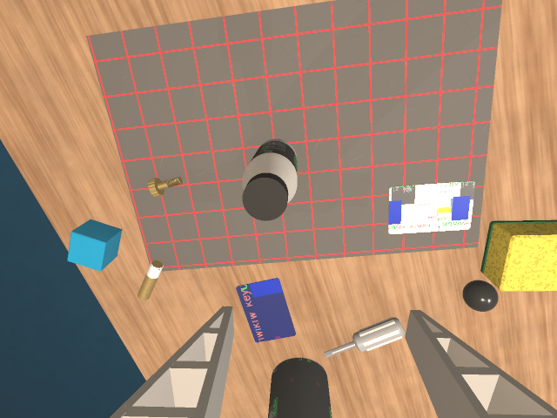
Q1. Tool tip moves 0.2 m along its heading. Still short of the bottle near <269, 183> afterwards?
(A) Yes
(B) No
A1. B

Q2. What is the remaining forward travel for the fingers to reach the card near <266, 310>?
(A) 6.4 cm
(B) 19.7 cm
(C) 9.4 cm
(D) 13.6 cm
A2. B

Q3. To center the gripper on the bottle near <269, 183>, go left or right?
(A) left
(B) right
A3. A

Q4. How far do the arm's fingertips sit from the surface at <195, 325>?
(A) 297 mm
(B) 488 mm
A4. A

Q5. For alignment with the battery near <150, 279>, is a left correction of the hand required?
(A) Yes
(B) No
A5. A

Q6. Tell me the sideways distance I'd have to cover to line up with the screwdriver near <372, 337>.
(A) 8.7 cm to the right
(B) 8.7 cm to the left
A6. A

